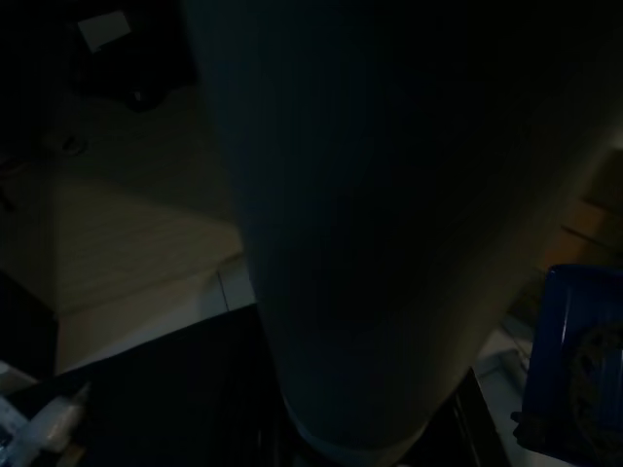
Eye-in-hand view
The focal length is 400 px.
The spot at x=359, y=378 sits six centimetres from the camera.
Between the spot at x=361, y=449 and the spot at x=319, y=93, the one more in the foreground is the spot at x=319, y=93.
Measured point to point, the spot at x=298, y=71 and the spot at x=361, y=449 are six centimetres apart.
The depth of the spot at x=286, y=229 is five centimetres.
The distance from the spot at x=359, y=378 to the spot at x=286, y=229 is three centimetres.
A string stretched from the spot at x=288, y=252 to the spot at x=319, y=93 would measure two centimetres.
